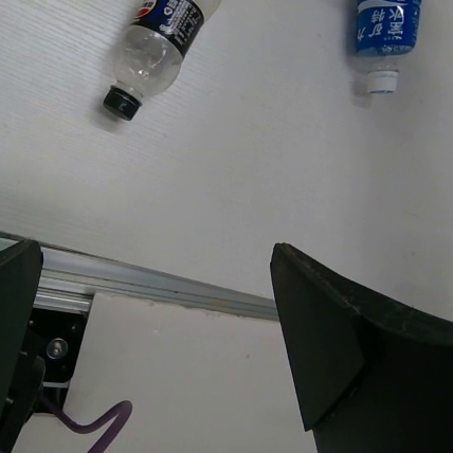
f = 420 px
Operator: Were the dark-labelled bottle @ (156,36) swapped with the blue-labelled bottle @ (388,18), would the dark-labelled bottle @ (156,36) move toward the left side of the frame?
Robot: No.
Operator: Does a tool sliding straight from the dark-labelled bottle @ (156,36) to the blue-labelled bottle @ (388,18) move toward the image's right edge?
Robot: Yes.
